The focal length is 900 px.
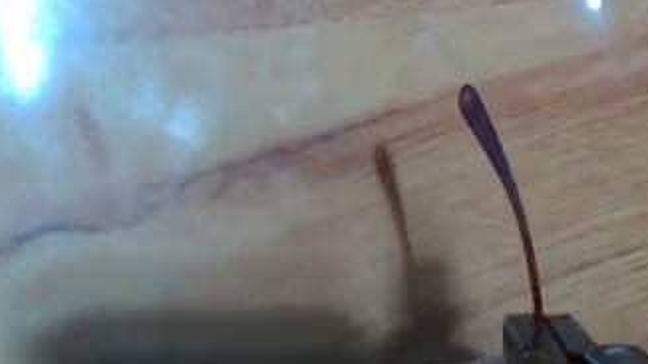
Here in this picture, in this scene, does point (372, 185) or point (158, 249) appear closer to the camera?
point (158, 249)

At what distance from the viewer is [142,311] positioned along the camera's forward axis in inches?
10.98

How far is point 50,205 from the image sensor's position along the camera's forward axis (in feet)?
0.889

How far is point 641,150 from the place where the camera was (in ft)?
1.097

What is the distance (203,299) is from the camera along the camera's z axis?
285 millimetres

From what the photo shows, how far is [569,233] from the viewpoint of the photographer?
12.79 inches

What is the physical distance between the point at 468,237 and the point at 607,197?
0.195 ft

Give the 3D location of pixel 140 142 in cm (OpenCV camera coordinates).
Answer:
(-5.6, -1.2, 27.9)

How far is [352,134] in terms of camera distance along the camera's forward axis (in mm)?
299

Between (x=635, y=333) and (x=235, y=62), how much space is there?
179 millimetres

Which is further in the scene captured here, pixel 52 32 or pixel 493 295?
pixel 493 295

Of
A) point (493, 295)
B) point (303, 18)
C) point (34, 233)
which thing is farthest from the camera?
point (493, 295)

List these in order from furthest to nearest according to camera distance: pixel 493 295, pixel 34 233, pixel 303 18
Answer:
1. pixel 493 295
2. pixel 303 18
3. pixel 34 233

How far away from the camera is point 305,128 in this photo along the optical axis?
0.965 ft

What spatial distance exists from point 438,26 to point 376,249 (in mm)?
80

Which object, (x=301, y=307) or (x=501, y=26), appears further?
(x=501, y=26)

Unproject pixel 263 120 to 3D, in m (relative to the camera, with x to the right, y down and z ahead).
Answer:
(-0.019, -0.020, 0.290)

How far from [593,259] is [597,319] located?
0.072 ft

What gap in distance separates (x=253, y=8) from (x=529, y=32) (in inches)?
4.02

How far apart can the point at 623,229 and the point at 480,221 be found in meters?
0.060

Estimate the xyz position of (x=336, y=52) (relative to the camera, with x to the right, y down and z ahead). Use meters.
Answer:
(0.004, -0.043, 0.297)

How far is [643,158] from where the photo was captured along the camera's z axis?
0.335m

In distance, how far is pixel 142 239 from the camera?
27.9 cm
